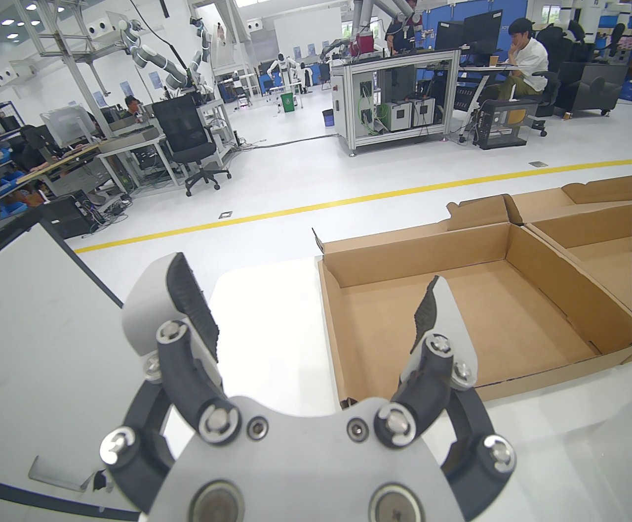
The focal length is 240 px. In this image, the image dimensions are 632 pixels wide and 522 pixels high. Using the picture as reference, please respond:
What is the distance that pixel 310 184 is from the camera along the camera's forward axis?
249.5 cm

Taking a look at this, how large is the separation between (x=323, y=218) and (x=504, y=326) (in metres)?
1.750

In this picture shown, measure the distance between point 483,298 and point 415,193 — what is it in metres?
1.944

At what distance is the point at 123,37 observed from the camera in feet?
8.230

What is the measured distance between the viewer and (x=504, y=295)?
33.8 centimetres

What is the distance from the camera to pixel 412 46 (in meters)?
2.382

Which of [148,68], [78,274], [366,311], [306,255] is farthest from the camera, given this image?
[148,68]

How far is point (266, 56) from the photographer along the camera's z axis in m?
5.250

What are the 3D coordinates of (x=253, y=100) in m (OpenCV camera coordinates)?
(-1.349, -4.065, 5.739)

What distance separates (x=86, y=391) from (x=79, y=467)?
0.128 meters

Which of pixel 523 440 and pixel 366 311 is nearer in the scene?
pixel 523 440

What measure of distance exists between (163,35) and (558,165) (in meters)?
5.381

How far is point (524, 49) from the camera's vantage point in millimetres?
2166

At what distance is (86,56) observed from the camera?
2.901 meters

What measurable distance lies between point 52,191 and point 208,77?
2.850 m

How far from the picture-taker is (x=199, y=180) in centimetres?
328.0

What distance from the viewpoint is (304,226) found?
195.5 cm

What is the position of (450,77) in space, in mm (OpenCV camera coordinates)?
(1539, -2009, 2397)

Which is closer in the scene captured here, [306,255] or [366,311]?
[366,311]

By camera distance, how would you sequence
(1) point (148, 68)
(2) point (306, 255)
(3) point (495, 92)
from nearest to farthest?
(2) point (306, 255) < (3) point (495, 92) < (1) point (148, 68)

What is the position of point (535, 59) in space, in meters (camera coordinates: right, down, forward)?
(2.384, -2.137, 2.137)

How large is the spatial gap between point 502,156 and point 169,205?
12.283 feet

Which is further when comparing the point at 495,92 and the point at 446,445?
the point at 495,92
